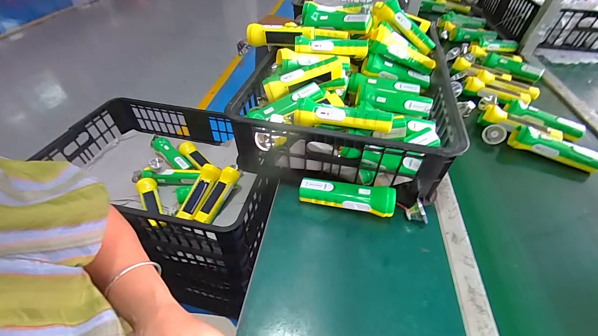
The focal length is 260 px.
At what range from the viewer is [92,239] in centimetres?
27.0

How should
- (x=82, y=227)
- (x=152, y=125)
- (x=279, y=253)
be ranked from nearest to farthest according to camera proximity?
(x=82, y=227) → (x=279, y=253) → (x=152, y=125)

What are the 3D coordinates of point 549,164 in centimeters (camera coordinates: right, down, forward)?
(57.0, -0.9, 59.6)

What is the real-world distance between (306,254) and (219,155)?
616 mm

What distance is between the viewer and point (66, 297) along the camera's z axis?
21.7 centimetres

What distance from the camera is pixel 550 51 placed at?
100.4 centimetres

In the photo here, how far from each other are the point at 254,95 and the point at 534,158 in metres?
0.65

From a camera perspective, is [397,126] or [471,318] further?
[397,126]

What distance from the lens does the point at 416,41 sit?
0.66 meters

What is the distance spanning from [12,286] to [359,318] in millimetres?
349

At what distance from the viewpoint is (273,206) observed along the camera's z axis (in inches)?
19.04

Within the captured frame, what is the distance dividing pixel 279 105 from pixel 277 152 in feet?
0.32

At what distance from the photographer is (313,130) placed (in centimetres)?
42.0

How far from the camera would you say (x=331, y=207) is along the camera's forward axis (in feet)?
1.55

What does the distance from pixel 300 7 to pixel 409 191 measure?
2.645 ft

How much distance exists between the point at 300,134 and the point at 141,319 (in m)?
0.31

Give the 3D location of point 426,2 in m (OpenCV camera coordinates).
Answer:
(0.654, -0.847, 1.342)

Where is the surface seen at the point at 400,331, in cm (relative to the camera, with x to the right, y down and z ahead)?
(13.3, 21.4, 34.4)

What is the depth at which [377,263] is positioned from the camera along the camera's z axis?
0.40 meters

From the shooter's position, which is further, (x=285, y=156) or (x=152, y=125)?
(x=152, y=125)

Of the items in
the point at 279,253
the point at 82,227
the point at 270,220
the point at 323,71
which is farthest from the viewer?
the point at 323,71

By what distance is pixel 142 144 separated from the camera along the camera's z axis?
93.7 cm
